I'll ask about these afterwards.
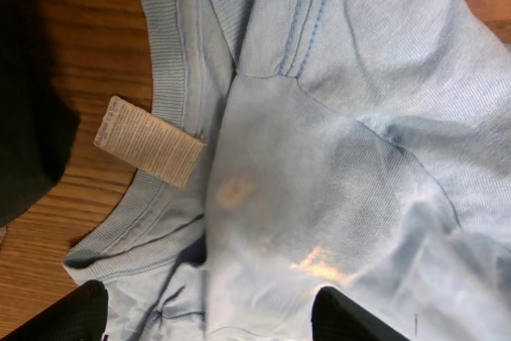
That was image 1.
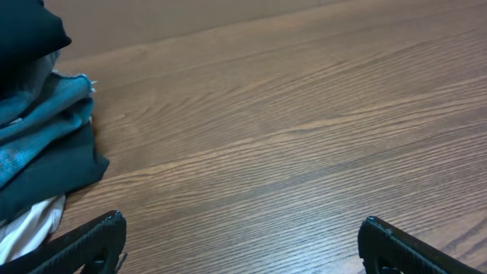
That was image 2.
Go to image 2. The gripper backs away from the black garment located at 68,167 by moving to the right.
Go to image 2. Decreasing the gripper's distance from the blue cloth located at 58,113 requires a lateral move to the left.
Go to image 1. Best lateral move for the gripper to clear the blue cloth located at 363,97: left.
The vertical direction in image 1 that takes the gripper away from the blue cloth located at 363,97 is down.
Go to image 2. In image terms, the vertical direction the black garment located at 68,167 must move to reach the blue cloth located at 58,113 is up.
